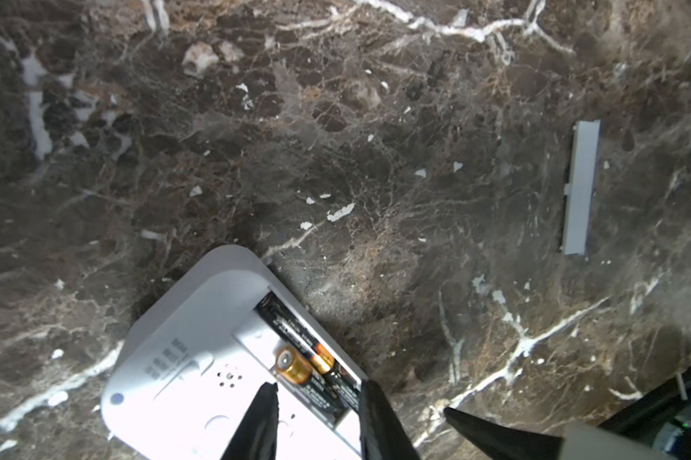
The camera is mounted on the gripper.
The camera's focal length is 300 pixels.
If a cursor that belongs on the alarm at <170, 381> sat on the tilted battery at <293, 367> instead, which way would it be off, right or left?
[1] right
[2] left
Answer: [1] right
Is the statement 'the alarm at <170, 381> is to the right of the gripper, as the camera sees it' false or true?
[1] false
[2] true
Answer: [1] false
